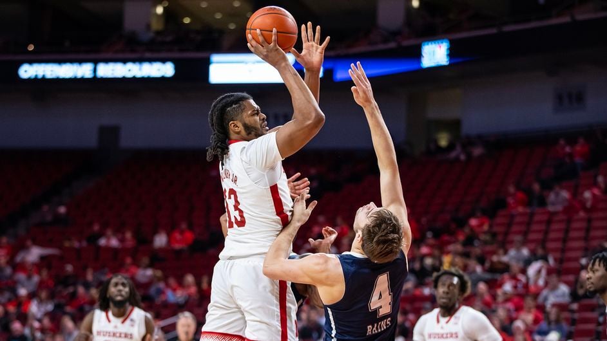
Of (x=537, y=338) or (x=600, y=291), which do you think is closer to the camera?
(x=600, y=291)

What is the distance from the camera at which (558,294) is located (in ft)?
37.1

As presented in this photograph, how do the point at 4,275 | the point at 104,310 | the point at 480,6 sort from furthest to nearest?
the point at 480,6
the point at 4,275
the point at 104,310

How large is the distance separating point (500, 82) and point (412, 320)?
11469mm

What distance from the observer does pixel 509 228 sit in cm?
1478

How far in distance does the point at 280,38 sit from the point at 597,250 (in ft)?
27.3

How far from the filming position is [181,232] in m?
18.0

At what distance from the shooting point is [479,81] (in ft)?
70.8

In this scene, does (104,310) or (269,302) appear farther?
(104,310)

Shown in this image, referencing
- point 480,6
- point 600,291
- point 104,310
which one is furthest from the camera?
point 480,6

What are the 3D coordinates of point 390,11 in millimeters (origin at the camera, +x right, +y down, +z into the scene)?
(2349, -4274, 22375)

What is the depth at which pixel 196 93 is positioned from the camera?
24.7 metres

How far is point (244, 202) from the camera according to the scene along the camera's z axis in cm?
425

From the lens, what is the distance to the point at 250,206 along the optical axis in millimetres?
4234

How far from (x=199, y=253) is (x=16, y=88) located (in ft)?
30.7

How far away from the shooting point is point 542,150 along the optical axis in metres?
18.0

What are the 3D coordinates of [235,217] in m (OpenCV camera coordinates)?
(-0.35, 0.24, 4.30)

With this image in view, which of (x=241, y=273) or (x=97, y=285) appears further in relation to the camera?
(x=97, y=285)

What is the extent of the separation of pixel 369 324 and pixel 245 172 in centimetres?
101

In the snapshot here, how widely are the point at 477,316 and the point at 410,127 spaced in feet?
55.2

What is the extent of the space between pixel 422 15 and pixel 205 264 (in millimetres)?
9440

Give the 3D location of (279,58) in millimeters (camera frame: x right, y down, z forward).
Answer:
(-118, -547, 4070)

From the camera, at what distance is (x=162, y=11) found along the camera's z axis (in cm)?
2573
